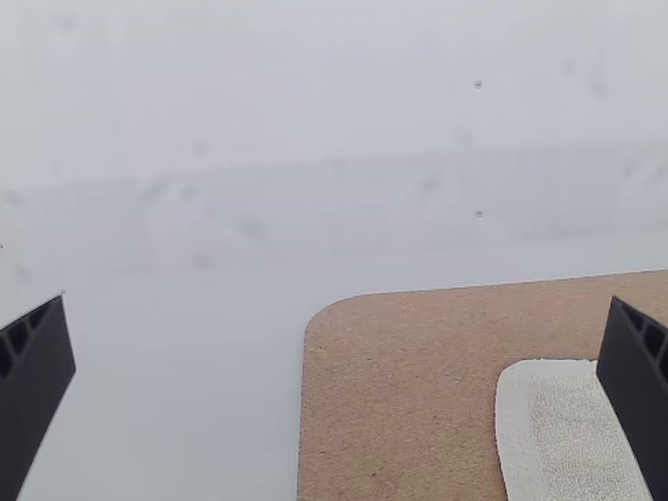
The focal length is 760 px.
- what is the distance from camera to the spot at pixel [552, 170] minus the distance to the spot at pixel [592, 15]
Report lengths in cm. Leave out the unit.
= 11.9
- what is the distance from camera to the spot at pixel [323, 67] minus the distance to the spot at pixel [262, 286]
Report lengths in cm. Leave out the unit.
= 26.5
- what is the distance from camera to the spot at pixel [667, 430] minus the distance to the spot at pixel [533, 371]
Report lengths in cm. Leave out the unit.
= -29.6
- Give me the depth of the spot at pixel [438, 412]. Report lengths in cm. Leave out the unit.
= 38.1
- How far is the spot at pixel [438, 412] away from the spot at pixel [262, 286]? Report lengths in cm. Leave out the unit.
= 16.0
